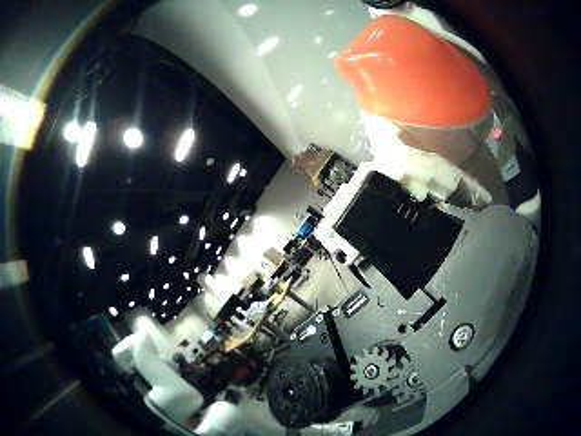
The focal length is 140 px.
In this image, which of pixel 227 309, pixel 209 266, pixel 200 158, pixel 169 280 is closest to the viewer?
pixel 227 309

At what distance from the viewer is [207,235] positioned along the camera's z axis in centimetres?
508.9

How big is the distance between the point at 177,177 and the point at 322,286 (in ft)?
14.251

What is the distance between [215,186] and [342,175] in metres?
4.122

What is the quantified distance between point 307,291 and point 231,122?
4.903 metres

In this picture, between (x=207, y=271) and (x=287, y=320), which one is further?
(x=207, y=271)

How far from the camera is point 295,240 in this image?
610.8cm

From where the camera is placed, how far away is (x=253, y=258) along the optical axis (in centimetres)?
650.8

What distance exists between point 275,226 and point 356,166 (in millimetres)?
5009

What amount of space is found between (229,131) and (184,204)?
2503 mm

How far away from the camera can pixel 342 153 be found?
172.2 cm

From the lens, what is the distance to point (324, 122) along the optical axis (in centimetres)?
130.8

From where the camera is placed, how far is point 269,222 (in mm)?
6425

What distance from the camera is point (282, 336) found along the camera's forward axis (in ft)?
4.365

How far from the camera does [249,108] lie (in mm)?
2587

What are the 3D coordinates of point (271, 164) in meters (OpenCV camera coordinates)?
(-0.767, -2.279, 5.897)

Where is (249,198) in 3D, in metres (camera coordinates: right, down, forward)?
(-1.804, -0.763, 6.211)

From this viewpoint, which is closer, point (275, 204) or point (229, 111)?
point (229, 111)

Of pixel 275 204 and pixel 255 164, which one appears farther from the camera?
pixel 275 204

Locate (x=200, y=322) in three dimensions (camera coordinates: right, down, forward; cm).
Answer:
(-487.1, 593.5, 545.2)

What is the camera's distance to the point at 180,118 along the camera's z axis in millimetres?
1979

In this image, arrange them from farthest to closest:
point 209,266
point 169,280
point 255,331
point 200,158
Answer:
1. point 209,266
2. point 169,280
3. point 200,158
4. point 255,331

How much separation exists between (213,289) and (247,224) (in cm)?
416.8
